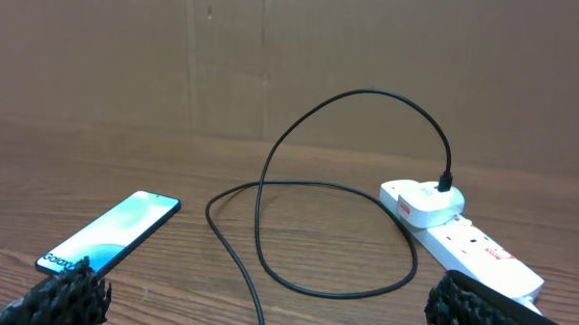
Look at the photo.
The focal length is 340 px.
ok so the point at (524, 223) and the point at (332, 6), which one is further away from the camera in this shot point at (332, 6)
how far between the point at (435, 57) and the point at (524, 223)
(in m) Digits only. 0.274
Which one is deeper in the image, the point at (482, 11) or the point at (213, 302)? point at (482, 11)
